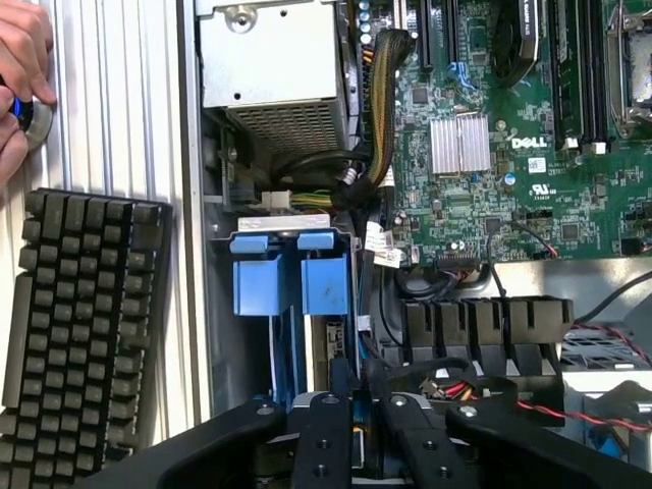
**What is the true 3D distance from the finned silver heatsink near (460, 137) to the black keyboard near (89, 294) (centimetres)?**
33.1 centimetres

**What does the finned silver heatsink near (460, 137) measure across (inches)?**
1.7 inches

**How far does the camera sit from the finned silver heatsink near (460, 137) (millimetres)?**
310 millimetres

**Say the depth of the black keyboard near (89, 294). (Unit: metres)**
0.336 metres

